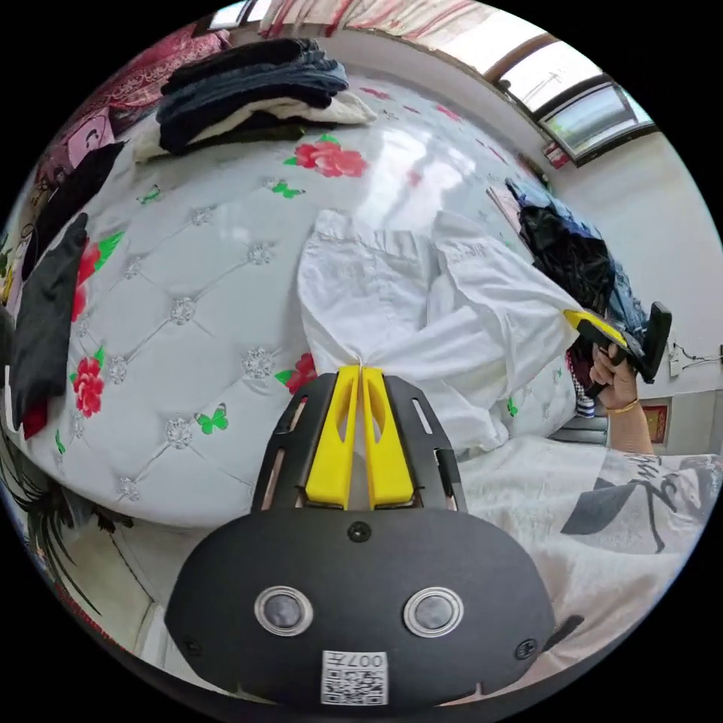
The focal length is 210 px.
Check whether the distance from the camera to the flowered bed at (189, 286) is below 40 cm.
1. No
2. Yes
2
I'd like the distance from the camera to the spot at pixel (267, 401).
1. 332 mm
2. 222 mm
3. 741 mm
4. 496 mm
2
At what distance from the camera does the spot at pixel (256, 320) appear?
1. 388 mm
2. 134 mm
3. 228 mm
3
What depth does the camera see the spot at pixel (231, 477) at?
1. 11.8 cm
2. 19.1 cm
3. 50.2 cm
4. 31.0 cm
2
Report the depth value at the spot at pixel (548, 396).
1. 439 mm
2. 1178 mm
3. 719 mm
1
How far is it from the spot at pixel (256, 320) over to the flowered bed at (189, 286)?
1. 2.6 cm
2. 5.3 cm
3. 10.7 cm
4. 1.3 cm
3
